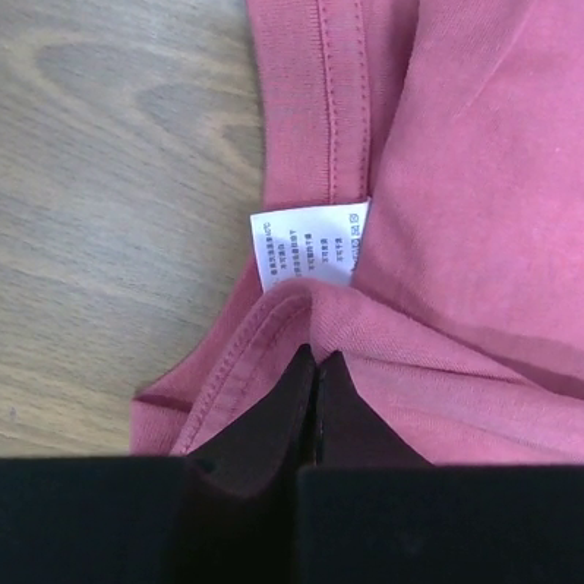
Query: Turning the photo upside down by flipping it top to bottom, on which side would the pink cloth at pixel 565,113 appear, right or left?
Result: Right.
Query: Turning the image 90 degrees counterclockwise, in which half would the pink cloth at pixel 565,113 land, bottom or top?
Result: Top.
